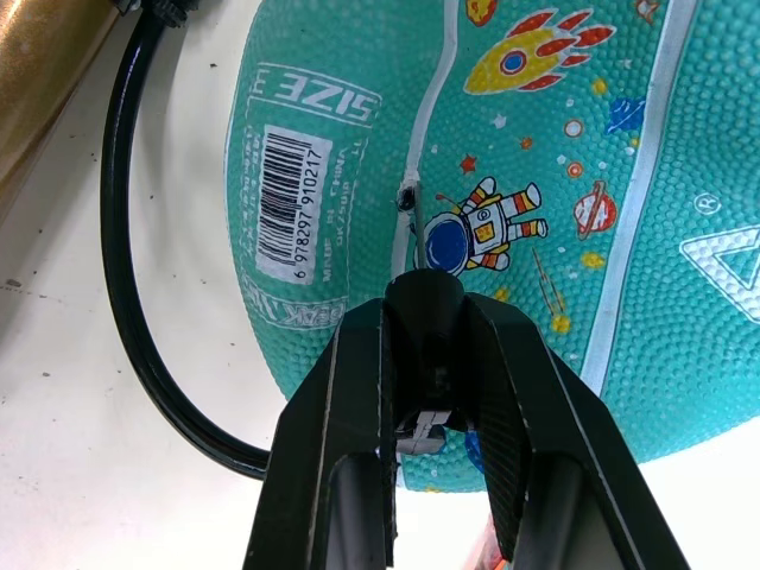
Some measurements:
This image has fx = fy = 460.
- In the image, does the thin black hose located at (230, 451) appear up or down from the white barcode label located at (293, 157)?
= down
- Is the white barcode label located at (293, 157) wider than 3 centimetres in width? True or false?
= False.
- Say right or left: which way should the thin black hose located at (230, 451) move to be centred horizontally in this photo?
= right
